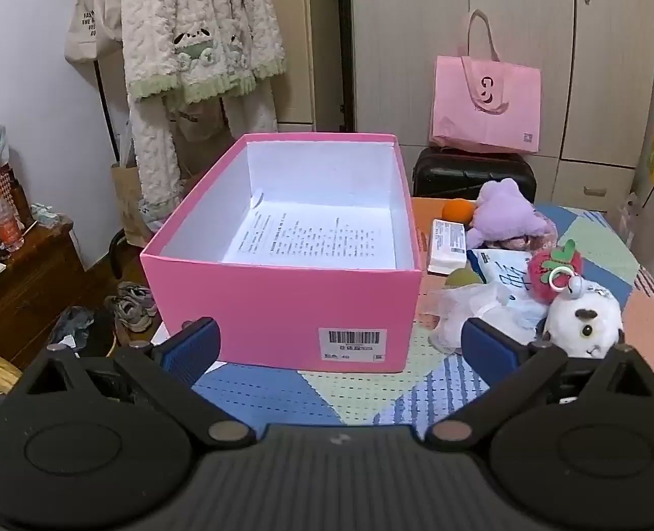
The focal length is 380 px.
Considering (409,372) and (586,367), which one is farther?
(409,372)

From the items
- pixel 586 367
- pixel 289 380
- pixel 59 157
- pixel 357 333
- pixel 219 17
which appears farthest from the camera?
pixel 59 157

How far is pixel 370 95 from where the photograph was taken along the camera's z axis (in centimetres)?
107.9

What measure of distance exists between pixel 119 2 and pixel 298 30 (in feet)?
2.055

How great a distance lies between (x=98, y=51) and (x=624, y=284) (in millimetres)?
1465

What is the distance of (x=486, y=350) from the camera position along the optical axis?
0.379ft

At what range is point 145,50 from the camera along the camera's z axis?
0.701 metres

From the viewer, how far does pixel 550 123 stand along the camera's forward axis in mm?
993

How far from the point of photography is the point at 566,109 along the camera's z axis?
0.954m

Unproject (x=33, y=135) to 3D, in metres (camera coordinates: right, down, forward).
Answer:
(-1.019, -0.418, 0.967)

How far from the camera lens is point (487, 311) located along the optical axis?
28.5 cm

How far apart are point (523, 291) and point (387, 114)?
0.906 metres

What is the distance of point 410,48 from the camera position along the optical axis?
965 mm

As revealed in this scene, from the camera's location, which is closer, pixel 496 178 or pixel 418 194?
pixel 496 178

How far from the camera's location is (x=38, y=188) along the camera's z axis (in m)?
1.045

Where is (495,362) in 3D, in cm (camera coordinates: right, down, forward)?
(5.2, 3.1, 10.9)

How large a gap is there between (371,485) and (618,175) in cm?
145.1

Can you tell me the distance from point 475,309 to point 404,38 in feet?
3.163

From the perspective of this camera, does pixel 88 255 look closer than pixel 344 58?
No

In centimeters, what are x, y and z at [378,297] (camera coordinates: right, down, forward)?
(3.4, 2.2, 25.0)

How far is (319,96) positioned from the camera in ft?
4.090

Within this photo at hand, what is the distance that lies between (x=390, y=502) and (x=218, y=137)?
58.50 inches

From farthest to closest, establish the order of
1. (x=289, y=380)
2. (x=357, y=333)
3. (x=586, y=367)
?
(x=289, y=380), (x=357, y=333), (x=586, y=367)
